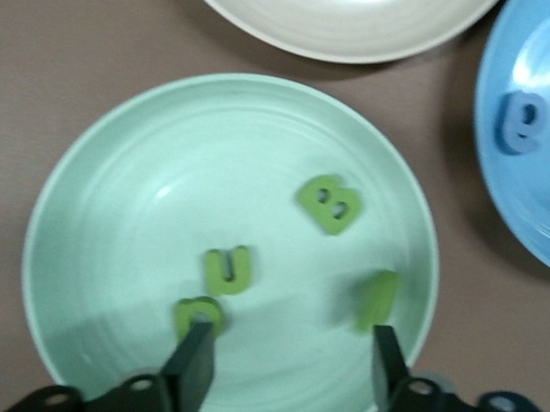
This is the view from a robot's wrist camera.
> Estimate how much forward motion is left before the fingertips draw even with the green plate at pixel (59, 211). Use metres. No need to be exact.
0.04 m
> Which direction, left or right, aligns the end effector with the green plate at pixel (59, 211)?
left
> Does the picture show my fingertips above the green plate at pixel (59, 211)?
no
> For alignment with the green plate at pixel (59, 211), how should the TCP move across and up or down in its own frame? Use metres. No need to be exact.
left 0.11 m, then up 0.05 m
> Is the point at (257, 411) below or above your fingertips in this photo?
below
